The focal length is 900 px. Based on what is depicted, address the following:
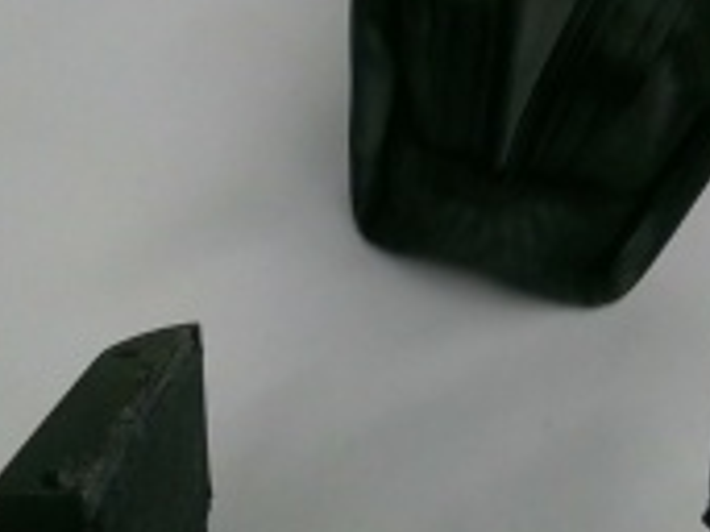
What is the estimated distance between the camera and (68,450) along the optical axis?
0.07 m

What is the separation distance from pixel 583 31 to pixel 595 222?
0.03 metres

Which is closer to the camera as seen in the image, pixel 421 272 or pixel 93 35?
pixel 421 272

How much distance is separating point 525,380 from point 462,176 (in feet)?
0.13

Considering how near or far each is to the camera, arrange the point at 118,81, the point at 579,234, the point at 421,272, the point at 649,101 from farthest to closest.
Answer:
the point at 118,81 → the point at 421,272 → the point at 579,234 → the point at 649,101

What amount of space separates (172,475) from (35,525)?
0.02 m

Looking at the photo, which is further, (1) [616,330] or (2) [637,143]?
(1) [616,330]

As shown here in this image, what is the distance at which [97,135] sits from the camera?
202 mm

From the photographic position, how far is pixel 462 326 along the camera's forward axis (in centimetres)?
17.2

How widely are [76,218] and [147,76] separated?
0.04 metres

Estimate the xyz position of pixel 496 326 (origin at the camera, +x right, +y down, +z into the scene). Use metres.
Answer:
(0.027, 0.012, 0.172)

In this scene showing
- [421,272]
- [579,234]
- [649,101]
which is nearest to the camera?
[649,101]

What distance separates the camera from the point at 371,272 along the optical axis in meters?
0.18

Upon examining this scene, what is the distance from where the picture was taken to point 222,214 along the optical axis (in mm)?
188

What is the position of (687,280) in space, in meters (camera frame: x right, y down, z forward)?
(0.067, 0.003, 0.180)

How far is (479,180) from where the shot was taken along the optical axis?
0.15 m

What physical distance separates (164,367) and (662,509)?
0.10m

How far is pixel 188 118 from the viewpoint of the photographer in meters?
0.20

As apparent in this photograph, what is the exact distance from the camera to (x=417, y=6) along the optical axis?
13.7 centimetres

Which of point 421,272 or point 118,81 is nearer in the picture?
point 421,272

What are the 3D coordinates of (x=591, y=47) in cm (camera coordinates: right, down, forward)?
(3.5, -3.2, 13.3)

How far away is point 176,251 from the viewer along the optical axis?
0.597 ft
